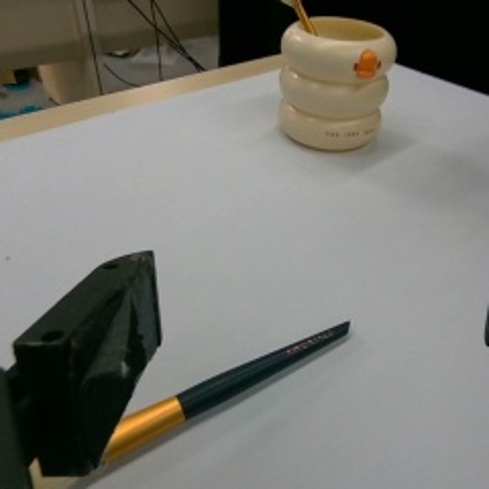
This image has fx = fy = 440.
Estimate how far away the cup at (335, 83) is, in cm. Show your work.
Actual span ≈ 9.7 cm
Opposite edges: (279, 80), (387, 86)
Span in pixels = sqrt((387 - 279)^2 + (86 - 80)^2) = 108 px
Depth = focal length * actual span / span in pixels = 440 * 9.7 / 108 = 39.5 cm
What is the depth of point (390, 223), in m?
0.34
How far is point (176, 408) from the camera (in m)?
0.20
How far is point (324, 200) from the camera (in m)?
0.36
